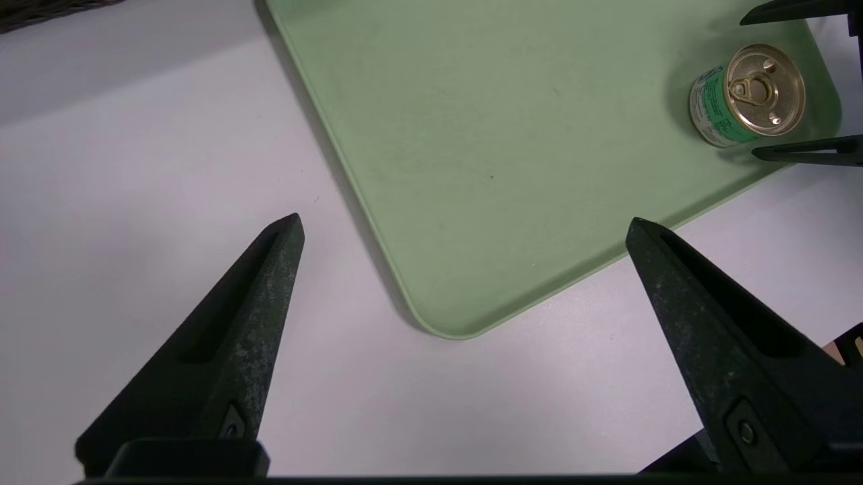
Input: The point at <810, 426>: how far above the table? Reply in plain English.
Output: Its height is 22.1cm.
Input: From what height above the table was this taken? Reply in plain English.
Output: The camera is at 27.4cm.
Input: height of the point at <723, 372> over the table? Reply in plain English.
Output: It's 20.2cm up.
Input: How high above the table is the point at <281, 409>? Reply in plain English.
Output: It's 0.0cm up.
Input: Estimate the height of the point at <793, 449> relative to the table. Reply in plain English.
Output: Its height is 21.8cm.
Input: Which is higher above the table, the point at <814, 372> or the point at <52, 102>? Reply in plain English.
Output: It's the point at <814, 372>.
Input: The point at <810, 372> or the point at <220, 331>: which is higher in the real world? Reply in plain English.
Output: The point at <810, 372> is higher.
